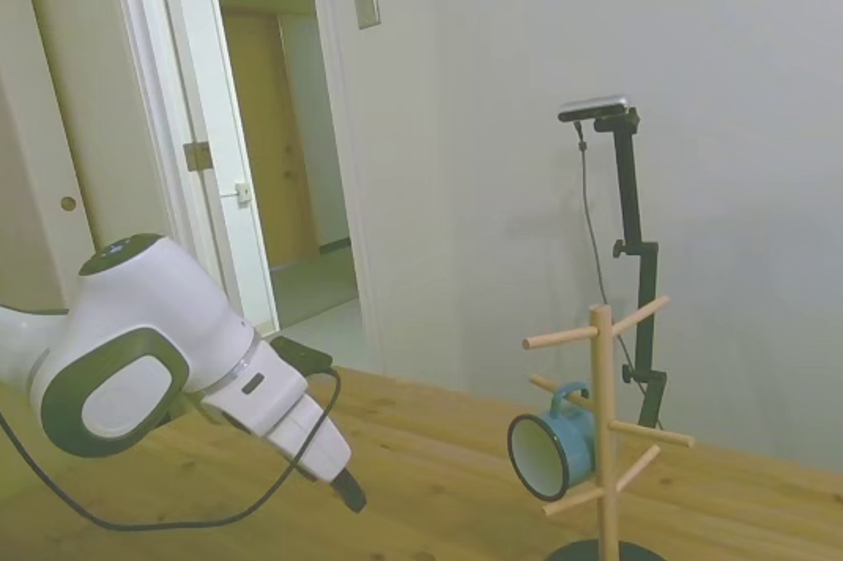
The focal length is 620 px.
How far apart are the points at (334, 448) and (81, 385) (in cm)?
21.3
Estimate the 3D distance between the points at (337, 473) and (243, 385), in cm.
14.1
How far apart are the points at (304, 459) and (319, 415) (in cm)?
3.9
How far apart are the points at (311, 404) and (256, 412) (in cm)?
4.9
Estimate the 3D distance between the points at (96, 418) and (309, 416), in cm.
16.7
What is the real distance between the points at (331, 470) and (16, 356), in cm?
28.6
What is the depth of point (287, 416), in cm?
53.4
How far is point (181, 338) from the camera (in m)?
0.507
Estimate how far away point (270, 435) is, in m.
0.527
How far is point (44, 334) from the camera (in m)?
0.533
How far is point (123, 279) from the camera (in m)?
0.479
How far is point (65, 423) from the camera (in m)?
0.455
